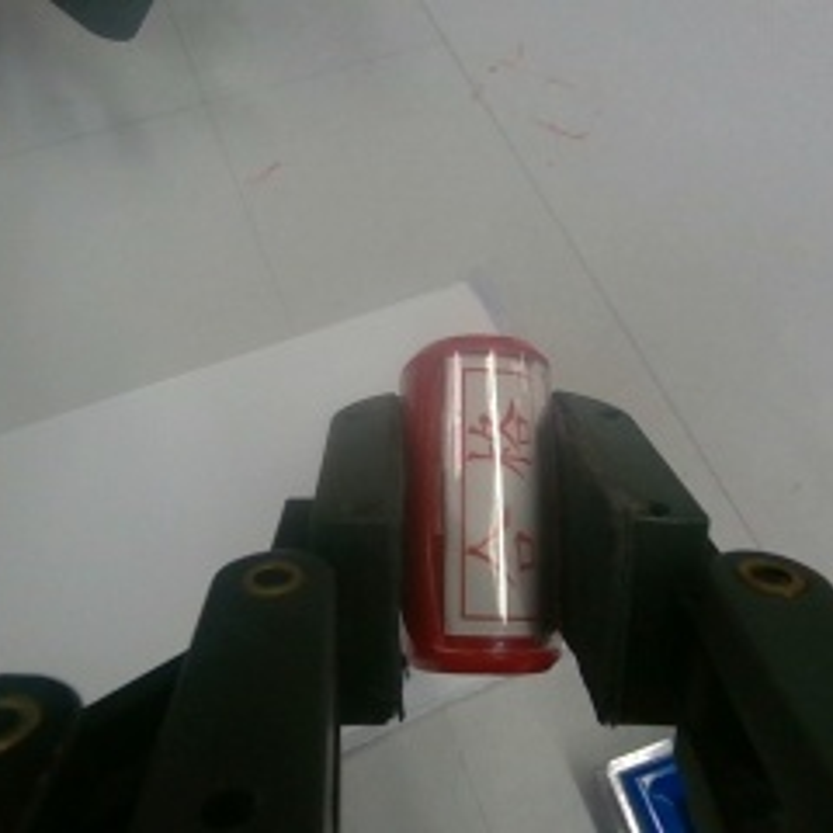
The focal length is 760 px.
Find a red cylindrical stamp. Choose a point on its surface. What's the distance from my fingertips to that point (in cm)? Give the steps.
Where the fingertips would meet: at (468, 459), depth ≈ 11.2 cm
Red cylindrical stamp: at (473, 386), depth ≈ 9.4 cm
Forward = object depth - fingertip depth = 9.4 - 11.2 = -1.8 cm
Right of the fingertips ≈ -0.1 cm
Down from the fingertips ≈ -1.0 cm
Straight-line distance = √(forward² + right² + down²) = √((-1.8)² + (-0.1)² + (-1.0)²) = 2.1 cm
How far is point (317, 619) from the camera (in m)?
0.064
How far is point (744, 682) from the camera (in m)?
0.061
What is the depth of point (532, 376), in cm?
9.6
